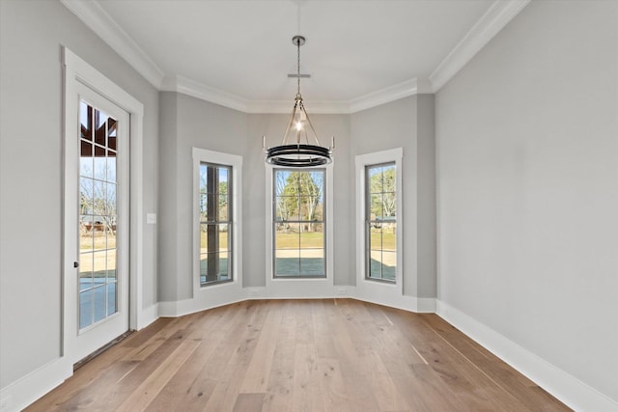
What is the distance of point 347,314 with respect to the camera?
184 inches

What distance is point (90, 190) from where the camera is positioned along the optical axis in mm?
3381

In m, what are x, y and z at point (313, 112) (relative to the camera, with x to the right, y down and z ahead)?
(0.07, -1.48, 5.66)

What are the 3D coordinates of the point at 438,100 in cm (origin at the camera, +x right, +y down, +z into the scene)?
(170, -137, 469)

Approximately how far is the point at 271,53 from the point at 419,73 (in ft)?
6.34

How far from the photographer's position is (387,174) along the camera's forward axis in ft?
17.4

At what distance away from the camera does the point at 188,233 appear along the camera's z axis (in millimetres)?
4832

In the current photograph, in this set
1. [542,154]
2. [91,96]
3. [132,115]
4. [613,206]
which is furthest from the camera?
[132,115]

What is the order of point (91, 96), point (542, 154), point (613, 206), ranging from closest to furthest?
point (613, 206), point (542, 154), point (91, 96)

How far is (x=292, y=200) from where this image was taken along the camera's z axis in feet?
18.8

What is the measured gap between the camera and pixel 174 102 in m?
4.72

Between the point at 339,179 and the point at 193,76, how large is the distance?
2543mm

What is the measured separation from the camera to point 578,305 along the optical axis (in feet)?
7.64

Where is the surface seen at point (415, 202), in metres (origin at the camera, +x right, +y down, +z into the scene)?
(1.44, -0.05, 4.86)

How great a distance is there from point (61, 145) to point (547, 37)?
3766 mm

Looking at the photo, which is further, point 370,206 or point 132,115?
point 370,206

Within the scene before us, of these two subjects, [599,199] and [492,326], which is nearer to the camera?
[599,199]

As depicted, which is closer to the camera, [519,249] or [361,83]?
[519,249]

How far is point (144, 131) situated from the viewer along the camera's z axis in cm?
429

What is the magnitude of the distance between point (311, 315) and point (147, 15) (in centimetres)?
373

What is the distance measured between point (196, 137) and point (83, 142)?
1781mm

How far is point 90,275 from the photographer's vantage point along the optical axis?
3.36 meters

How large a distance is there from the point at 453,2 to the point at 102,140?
3.52 metres
